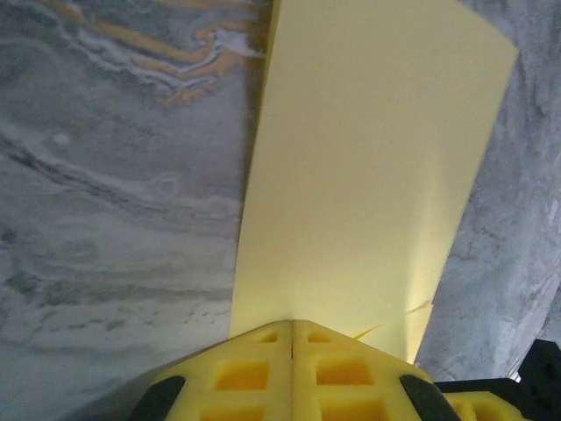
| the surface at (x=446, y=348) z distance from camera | 0.201 m |
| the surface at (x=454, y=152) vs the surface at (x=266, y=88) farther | The surface at (x=454, y=152) |
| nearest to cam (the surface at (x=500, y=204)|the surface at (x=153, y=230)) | The surface at (x=153, y=230) |
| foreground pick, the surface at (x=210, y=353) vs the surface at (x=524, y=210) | The surface at (x=210, y=353) |
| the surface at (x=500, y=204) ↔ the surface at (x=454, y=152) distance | 0.082 m |
